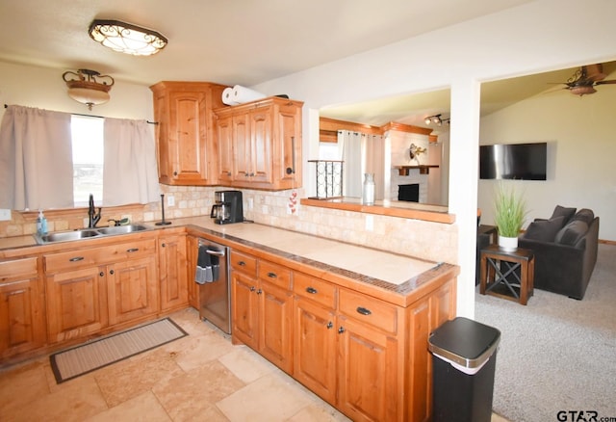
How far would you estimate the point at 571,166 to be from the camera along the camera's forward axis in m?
6.38

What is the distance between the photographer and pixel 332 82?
287 cm

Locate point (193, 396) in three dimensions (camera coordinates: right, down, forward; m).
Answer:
(-0.77, 1.25, 2.26)

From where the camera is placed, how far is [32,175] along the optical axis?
2926 millimetres

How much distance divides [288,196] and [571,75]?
467 centimetres

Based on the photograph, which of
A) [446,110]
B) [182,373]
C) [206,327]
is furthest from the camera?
[446,110]

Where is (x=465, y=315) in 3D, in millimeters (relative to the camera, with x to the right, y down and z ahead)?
(1040, 690, 2207)

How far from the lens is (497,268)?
3.96m

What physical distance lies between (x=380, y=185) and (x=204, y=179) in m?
3.43

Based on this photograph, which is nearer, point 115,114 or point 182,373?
point 182,373

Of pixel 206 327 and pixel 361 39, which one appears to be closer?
pixel 361 39

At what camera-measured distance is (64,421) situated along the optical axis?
2.04 meters

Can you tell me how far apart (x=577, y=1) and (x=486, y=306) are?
9.60ft

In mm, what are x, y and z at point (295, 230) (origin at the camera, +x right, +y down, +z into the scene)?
(-129, 195, 3309)

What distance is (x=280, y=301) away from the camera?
237cm

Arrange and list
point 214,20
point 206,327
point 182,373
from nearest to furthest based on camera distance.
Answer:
point 214,20, point 182,373, point 206,327

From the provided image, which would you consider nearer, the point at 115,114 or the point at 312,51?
the point at 312,51

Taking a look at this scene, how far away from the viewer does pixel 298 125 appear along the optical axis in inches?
123

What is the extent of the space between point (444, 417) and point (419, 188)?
558cm

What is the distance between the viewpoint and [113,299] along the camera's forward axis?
3051 mm

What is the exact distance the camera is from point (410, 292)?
65.8 inches

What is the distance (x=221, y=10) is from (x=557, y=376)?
130 inches

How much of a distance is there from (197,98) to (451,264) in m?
2.95
